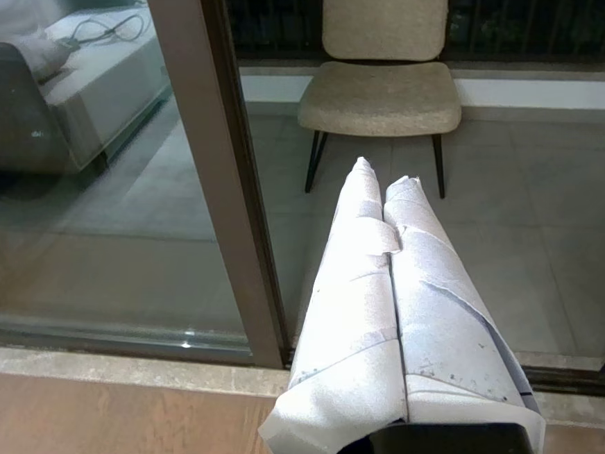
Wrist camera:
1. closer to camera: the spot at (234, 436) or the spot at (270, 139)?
the spot at (234, 436)
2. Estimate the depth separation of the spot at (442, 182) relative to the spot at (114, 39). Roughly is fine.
about 110 cm
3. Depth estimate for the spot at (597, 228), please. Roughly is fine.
about 161 cm
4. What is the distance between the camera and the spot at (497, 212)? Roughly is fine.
about 173 cm
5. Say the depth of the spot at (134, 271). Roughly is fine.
about 114 cm
